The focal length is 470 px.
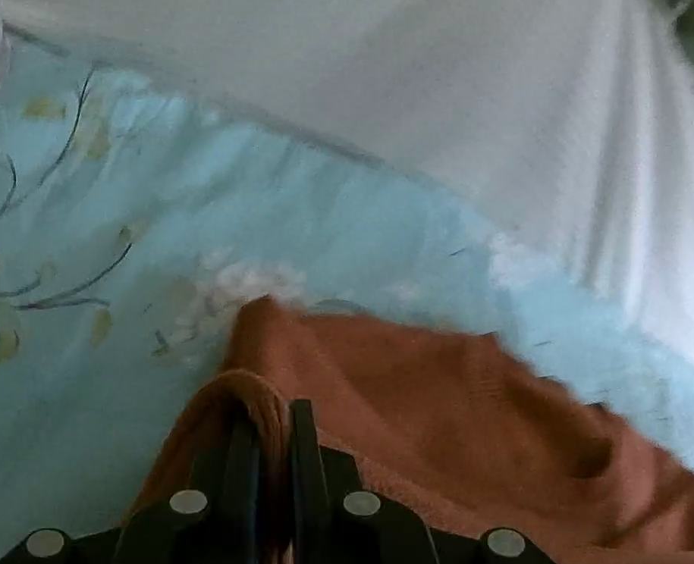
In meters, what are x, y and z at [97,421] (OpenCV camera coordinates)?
(-0.094, 0.054, 0.155)

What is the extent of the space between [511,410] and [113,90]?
1.098 feet

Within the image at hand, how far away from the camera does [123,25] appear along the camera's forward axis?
26.9cm

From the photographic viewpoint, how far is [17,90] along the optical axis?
22.9cm

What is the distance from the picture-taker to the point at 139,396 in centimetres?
17.1

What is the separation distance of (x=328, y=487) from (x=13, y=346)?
0.481ft

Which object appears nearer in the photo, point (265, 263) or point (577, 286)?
point (265, 263)

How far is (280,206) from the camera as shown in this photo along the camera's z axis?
11.13 inches

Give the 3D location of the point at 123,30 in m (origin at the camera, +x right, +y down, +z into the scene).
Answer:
(-0.152, -0.182, 0.271)

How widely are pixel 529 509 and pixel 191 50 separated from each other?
0.371 m

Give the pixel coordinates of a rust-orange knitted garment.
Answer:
(443, 426)

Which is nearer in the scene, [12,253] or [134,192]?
[12,253]

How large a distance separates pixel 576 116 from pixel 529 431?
240mm

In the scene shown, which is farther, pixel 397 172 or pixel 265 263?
pixel 397 172

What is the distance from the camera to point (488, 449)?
252 millimetres

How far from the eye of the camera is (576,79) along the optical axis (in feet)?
1.013

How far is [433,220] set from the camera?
0.351 metres

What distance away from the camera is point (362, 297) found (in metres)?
0.272
